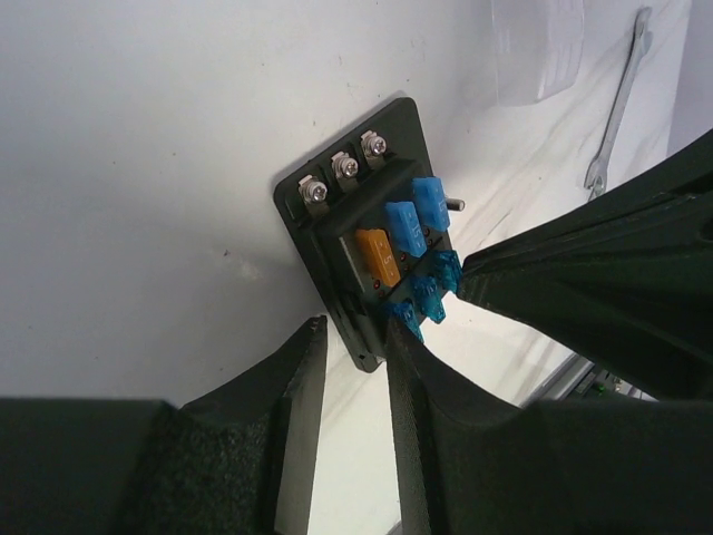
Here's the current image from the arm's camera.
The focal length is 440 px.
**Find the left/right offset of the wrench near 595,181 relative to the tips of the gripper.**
right by 0.19 metres

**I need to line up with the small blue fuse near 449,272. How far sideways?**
right by 0.04 metres

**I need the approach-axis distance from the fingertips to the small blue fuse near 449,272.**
around 0.02 metres

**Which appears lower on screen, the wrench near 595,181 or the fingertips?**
the fingertips

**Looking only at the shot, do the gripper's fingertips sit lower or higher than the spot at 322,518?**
higher

